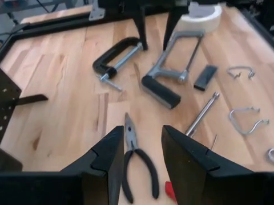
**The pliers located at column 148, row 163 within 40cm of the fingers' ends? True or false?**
True.

